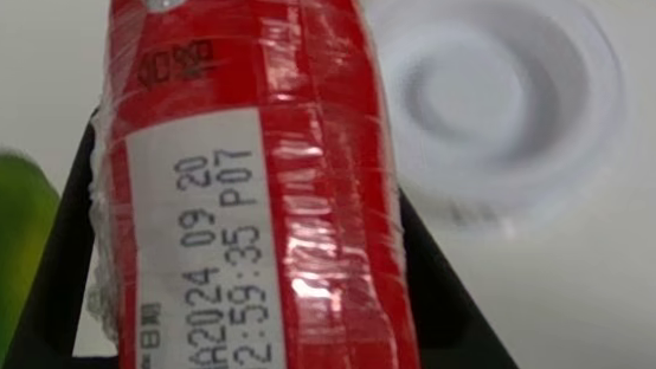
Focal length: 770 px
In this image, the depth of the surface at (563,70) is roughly 0.341 meters.
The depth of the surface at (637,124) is 0.342 meters.
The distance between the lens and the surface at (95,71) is 0.342 meters.
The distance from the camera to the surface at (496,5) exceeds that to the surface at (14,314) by 0.108 meters.
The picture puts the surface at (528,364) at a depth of 0.301 meters.
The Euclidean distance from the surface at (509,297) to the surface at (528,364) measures 0.025 meters.
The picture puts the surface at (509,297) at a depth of 0.311 meters.
